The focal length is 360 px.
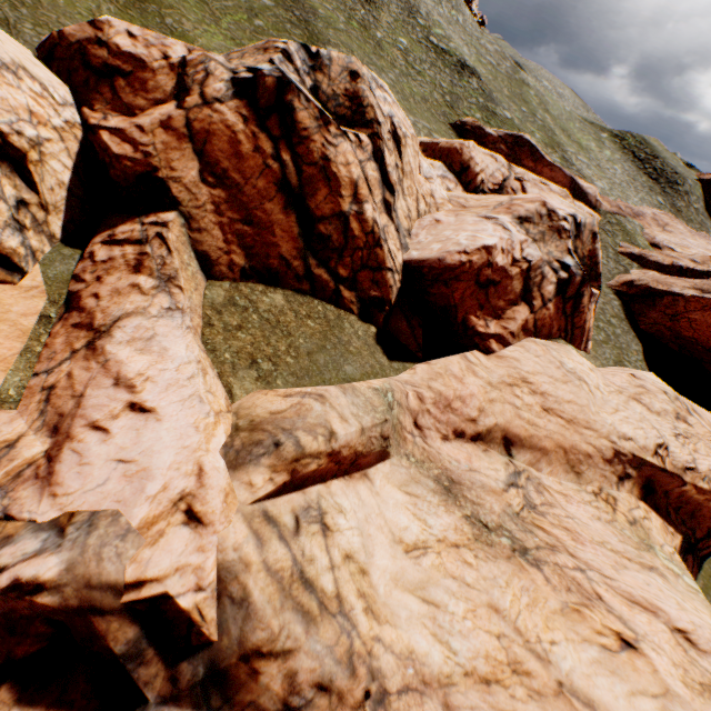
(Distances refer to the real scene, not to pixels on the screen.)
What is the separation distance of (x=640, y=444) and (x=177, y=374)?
19.5 meters

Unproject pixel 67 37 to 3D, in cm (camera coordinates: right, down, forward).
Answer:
(-1085, -1197, 1338)

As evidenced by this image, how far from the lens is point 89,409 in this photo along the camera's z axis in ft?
31.3

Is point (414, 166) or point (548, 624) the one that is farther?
point (414, 166)

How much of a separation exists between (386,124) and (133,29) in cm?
1107

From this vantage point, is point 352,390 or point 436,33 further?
point 436,33

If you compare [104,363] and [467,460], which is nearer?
[104,363]

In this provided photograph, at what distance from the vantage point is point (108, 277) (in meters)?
12.3

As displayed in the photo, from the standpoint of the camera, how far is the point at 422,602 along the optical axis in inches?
363

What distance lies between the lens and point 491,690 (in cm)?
804

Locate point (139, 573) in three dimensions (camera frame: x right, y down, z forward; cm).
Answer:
(-445, 450, 732)

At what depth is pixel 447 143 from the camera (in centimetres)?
2714

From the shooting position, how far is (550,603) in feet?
31.5

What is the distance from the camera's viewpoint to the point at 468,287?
1734cm

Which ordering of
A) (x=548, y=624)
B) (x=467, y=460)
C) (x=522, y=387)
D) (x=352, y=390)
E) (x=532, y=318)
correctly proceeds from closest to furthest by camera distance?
(x=548, y=624) < (x=352, y=390) < (x=467, y=460) < (x=522, y=387) < (x=532, y=318)

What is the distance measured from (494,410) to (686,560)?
35.0 ft

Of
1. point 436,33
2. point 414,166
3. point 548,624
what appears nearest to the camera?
point 548,624

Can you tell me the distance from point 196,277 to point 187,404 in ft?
20.3

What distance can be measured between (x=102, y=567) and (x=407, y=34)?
2144 inches

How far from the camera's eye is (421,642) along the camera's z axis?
848 cm

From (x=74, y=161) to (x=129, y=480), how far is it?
12.3 m

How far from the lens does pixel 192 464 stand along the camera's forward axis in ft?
29.4

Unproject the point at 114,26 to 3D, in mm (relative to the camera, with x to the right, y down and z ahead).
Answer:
(-9361, -12820, 13836)
